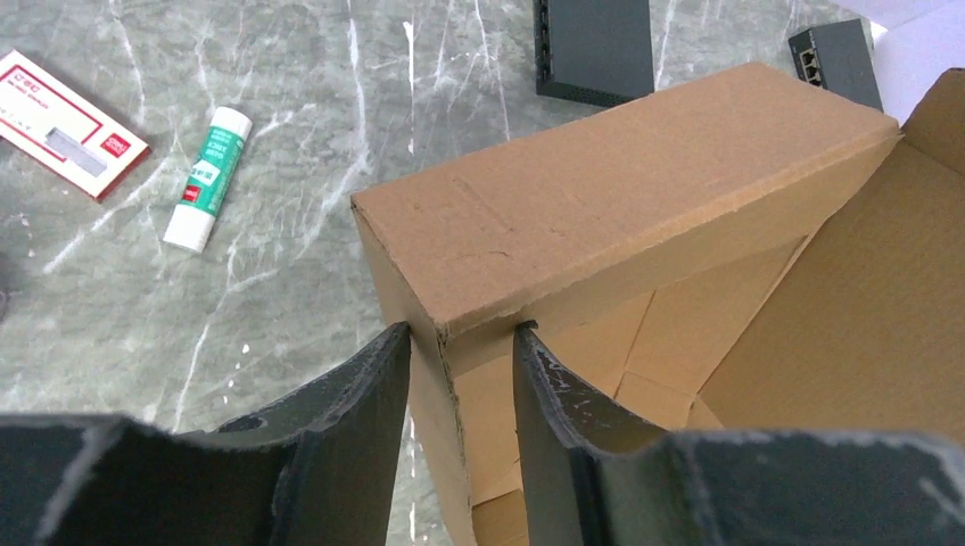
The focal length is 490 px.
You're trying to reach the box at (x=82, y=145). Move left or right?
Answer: left
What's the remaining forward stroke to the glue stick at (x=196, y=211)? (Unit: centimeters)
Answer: approx. 10.9 cm
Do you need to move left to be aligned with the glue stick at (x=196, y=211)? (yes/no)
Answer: yes
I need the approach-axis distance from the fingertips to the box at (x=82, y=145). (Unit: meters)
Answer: approx. 0.123 m
